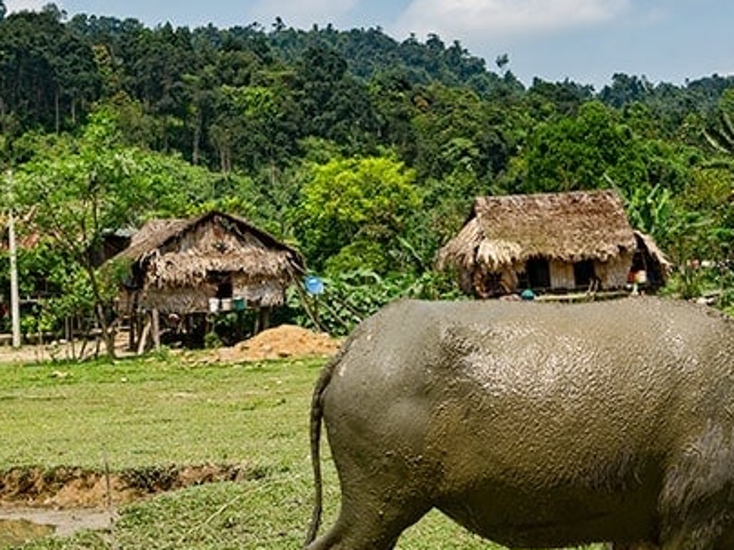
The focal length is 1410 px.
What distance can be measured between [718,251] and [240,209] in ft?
66.1

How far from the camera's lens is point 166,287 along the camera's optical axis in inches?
1645

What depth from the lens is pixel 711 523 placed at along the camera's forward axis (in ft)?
21.6

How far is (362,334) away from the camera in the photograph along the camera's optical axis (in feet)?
22.3

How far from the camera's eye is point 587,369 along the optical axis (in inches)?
258

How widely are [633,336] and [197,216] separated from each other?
118ft

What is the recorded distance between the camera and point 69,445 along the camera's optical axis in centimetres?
1993

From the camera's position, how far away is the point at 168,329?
4443 centimetres

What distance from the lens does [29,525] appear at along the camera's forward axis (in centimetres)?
1646

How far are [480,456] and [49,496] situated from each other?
1223 cm

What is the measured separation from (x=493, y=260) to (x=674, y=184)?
78.9 feet

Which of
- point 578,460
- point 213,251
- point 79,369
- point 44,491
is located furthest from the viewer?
point 213,251

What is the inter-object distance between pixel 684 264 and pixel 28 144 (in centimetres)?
4006

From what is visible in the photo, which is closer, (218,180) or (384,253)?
(384,253)

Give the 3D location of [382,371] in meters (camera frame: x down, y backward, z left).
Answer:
(0.45, -6.65, -0.07)

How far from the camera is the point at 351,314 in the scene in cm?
4398

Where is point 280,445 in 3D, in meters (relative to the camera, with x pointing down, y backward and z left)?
(2.20, -18.45, 1.10)

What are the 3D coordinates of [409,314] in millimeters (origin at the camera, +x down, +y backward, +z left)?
(193, -6841, -208)

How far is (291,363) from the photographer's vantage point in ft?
111

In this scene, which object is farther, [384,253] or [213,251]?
[384,253]

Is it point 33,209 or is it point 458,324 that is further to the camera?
point 33,209

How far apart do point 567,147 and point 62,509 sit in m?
48.2

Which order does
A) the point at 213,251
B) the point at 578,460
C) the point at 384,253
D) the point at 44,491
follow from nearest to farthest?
the point at 578,460
the point at 44,491
the point at 213,251
the point at 384,253
